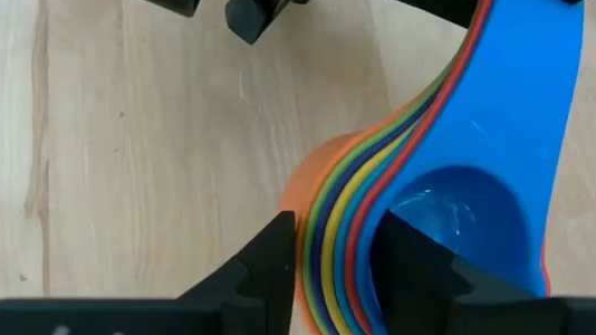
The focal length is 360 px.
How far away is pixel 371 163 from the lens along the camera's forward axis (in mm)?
92

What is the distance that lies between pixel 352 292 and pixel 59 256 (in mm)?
150

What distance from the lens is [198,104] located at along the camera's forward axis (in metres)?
0.17

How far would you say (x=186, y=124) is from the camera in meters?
0.17

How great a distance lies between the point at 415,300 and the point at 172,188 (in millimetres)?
130

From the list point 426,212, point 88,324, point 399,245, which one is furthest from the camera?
point 426,212

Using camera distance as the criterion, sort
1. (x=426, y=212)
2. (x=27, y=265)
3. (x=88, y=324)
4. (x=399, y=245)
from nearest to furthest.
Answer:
(x=88, y=324) < (x=399, y=245) < (x=426, y=212) < (x=27, y=265)

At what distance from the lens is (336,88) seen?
172mm

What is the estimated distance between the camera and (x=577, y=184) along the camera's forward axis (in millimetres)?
161

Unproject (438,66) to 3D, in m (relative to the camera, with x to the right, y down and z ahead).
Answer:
(0.066, -0.048, 0.171)

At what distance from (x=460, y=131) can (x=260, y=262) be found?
58mm

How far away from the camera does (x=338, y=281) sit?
8.9cm

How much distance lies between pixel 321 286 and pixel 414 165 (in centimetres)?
3.8

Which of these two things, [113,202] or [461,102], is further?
[113,202]

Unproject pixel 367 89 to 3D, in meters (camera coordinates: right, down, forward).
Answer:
(0.033, -0.037, 0.171)

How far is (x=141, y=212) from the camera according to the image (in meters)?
0.17

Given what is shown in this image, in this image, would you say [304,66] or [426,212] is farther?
[304,66]

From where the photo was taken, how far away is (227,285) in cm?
6.2

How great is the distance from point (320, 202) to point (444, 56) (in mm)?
118

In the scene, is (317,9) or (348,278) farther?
(317,9)

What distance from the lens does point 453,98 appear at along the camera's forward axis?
8.9 centimetres

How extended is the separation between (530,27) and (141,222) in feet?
0.55

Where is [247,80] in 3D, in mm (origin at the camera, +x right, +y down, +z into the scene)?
(-25, -42, 174)
